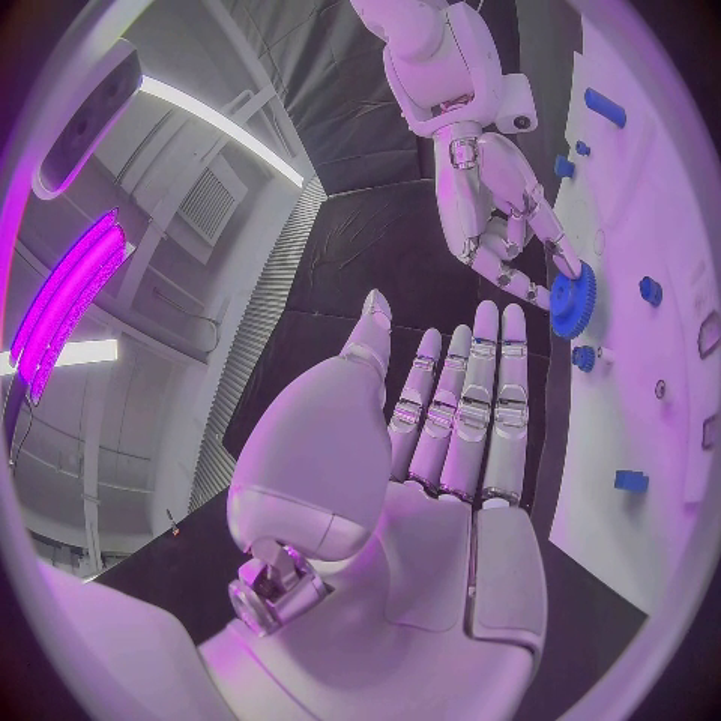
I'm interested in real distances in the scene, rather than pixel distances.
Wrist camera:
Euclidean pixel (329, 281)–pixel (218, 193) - 183 centimetres
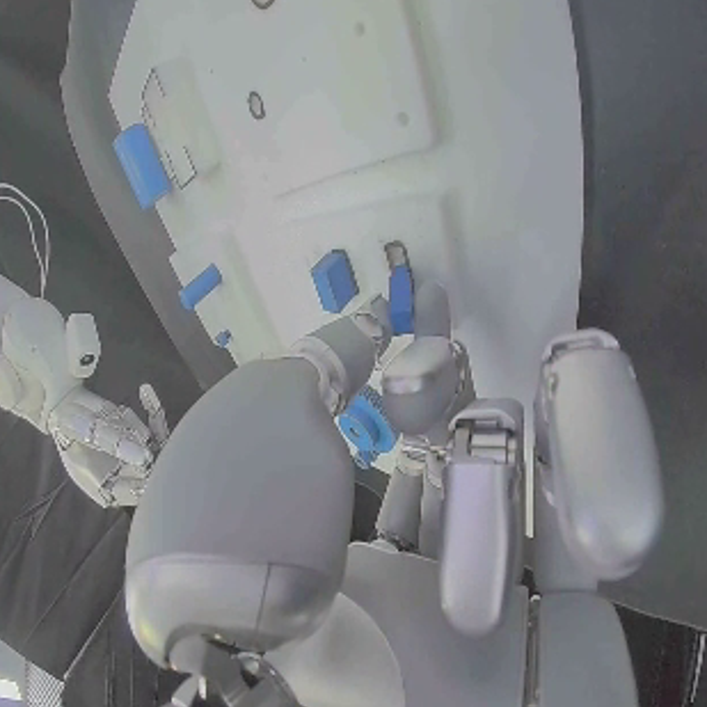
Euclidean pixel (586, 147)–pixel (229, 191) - 20 centimetres
